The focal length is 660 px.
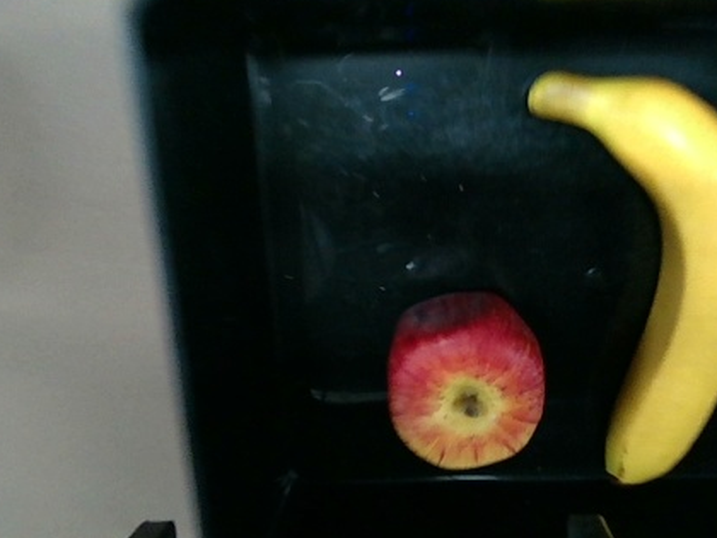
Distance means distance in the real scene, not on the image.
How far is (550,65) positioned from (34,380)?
0.290m

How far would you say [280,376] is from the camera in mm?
329

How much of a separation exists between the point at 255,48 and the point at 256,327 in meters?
0.119

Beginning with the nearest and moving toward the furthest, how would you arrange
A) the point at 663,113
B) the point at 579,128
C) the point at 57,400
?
the point at 663,113 → the point at 579,128 → the point at 57,400

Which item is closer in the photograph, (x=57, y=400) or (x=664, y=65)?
(x=664, y=65)

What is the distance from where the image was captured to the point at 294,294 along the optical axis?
320mm

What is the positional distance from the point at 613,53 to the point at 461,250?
0.107 metres

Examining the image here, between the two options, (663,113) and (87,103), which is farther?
(87,103)

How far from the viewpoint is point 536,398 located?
0.849ft

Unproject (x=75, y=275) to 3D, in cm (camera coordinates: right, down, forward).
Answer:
(-13.3, 0.3, 32.6)

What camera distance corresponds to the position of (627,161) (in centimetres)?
26.6

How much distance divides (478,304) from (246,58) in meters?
0.144

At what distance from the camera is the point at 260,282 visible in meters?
0.304

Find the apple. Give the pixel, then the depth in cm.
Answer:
(468, 403), 25.8 cm

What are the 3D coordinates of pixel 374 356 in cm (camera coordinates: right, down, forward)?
(0.9, 4.3, 32.6)

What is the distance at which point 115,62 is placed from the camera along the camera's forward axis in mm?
295

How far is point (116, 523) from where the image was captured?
0.368 m

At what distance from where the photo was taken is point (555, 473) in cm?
33.8
